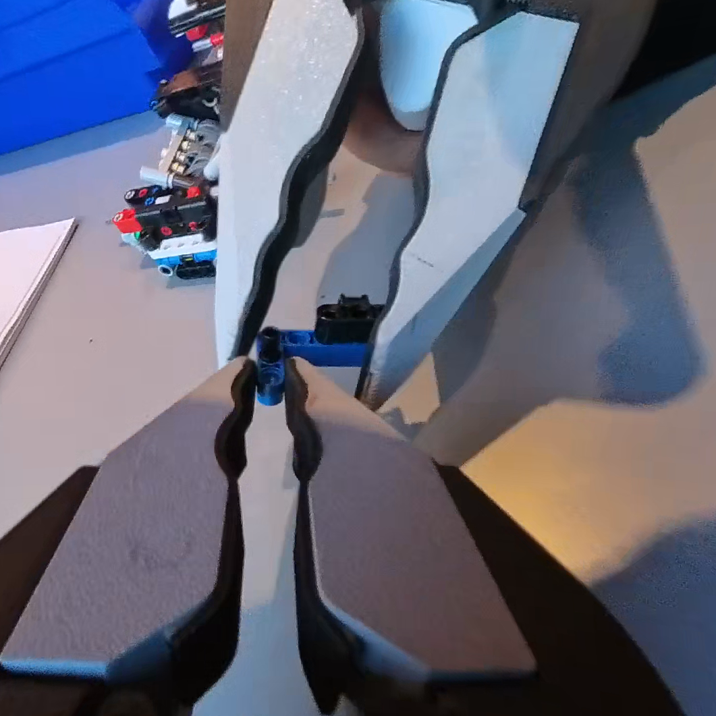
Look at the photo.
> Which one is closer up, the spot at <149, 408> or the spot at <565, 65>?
spot at <565, 65>
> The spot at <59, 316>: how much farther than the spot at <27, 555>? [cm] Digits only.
20.9
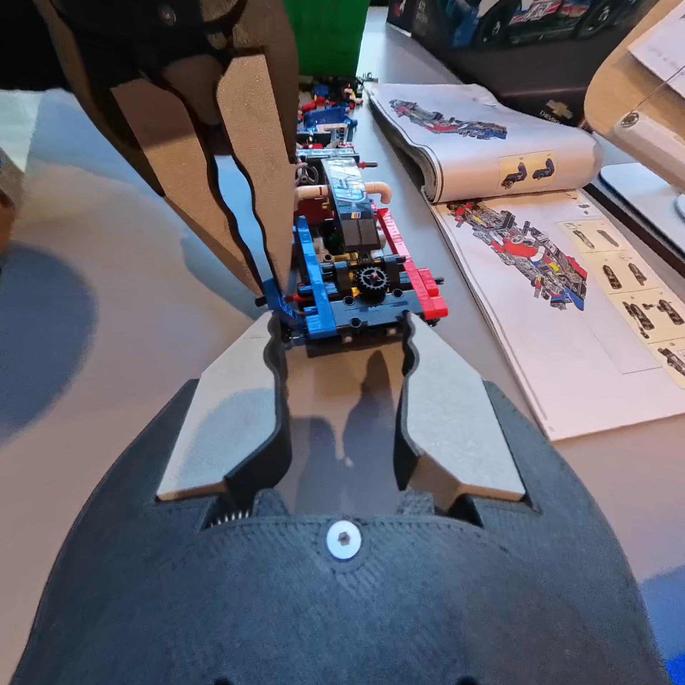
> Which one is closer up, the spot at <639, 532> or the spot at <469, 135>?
spot at <639, 532>
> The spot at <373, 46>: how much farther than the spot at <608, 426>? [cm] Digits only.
30.3
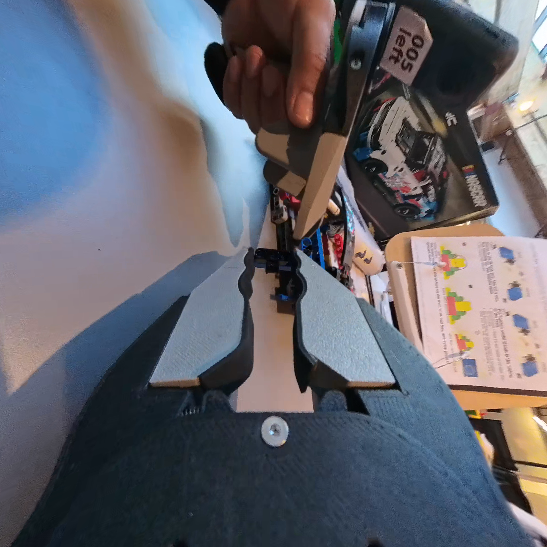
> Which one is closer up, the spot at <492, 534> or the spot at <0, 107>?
spot at <492, 534>
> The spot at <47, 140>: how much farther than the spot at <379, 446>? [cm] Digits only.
5.7
